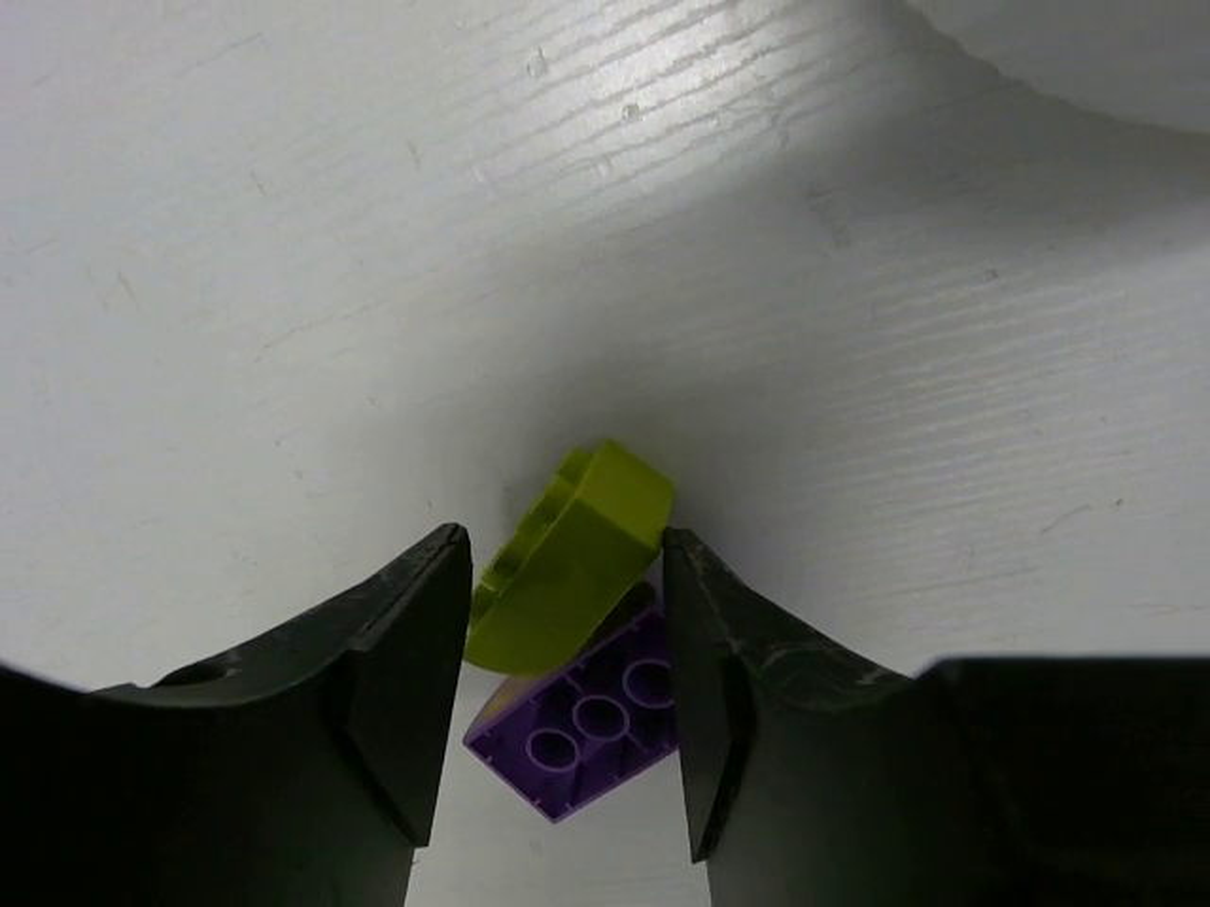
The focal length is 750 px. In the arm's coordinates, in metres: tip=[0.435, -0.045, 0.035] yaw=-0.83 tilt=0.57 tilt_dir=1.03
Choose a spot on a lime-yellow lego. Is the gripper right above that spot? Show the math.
Lime-yellow lego: at (587, 543)
Going straight down, the gripper lands at: (564, 543)
Gap right in the image ≈ 0.005 m
Gap up in the image ≈ 0.004 m
Image right, in the arm's axes = (cos(yaw), sin(yaw)) = (cos(-0.83), sin(-0.83)) = (0.675, -0.738)
Image up, in the arm's axes = (-sin(yaw), cos(yaw)) = (0.738, 0.675)
Move = gap right × image right + gap up × image up = 0.005 × (0.675, -0.738) + 0.004 × (0.738, 0.675) = (0.006, -0.001) m
Target = tip + move = (0.435, -0.045) + (0.006, -0.001) = (0.441, -0.046) m
Length of the move = √(0.006² + (-0.001)²) = 0.006 m
Lined up (within 0.02 m)? 0.006 < 0.02, so yes
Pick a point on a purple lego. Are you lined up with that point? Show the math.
Purple lego: at (564, 735)
Going straight down, the gripper lands at: (564, 543)
Gap right in the image ≈ -0.001 m
Gap up in the image ≈ -0.049 m
Image right, in the arm's axes = (cos(yaw), sin(yaw)) = (cos(-0.83), sin(-0.83)) = (0.675, -0.738)
Image up, in the arm's axes = (-sin(yaw), cos(yaw)) = (0.738, 0.675)
Move = gap right × image right + gap up × image up = -0.001 × (0.675, -0.738) + (-0.049) × (0.738, 0.675) = (-0.037, -0.032) m
Target = tip + move = (0.435, -0.045) + (-0.037, -0.032) = (0.398, -0.077) m
Length of the move = √((-0.037)² + (-0.032)²) = 0.049 m
Lined up (within 0.02 m)? 0.049 ≥ 0.02, so no
